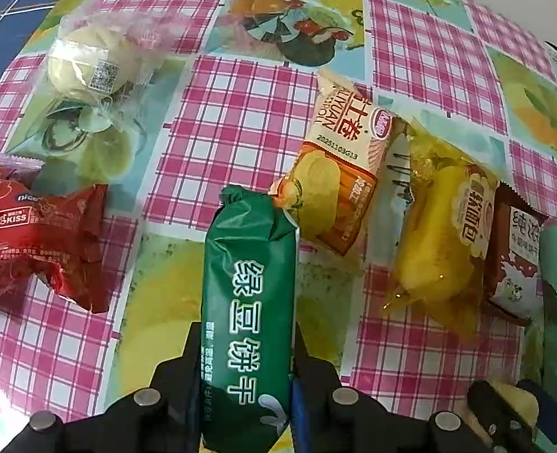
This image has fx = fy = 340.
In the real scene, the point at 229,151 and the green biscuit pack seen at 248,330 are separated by 0.131 m, point to point.
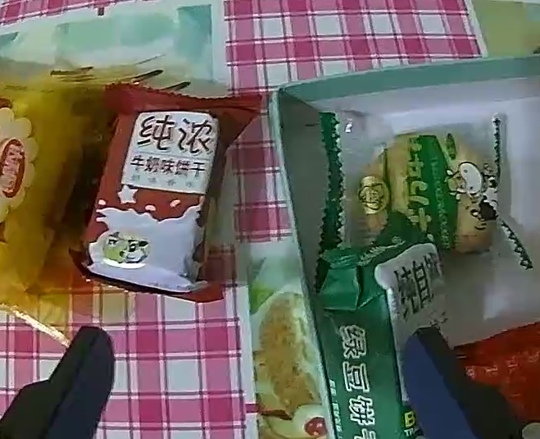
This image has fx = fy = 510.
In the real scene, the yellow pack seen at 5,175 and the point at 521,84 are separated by 0.211 m, point to point.
